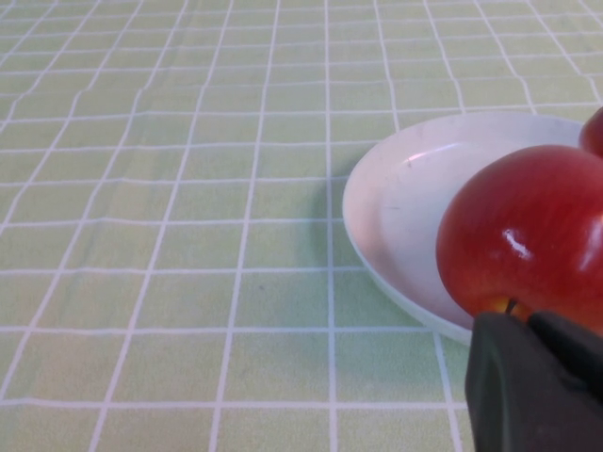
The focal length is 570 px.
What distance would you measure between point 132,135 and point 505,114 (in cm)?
25.5

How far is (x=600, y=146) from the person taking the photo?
268 mm

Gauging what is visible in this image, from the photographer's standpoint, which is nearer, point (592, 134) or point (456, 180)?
point (592, 134)

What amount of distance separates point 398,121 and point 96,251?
0.730ft

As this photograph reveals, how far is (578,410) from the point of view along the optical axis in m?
0.07

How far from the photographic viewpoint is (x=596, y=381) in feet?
0.27

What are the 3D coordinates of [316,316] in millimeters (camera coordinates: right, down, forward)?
(9, 38, 280)

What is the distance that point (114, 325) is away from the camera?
28.2 centimetres

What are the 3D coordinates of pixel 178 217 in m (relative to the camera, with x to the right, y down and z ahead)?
(-0.071, -0.013, 0.342)

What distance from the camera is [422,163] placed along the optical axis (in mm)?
358

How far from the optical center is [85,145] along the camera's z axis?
40.5 centimetres

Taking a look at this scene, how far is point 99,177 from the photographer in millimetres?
375

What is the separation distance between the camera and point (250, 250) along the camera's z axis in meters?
0.32

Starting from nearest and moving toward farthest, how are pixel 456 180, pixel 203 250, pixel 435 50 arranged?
pixel 203 250 < pixel 456 180 < pixel 435 50

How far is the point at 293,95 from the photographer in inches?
17.44

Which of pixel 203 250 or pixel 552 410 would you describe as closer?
pixel 552 410

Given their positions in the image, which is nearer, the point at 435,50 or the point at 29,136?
the point at 29,136

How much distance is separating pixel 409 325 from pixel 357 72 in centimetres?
26.2

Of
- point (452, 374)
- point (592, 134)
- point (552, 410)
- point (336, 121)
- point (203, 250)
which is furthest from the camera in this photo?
point (336, 121)

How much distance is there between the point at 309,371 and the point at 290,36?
364 mm

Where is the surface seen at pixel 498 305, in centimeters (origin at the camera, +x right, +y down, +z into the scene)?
(8.0, 2.7, 22.8)

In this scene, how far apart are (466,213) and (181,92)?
11.54 inches

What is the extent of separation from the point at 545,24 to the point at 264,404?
444 millimetres
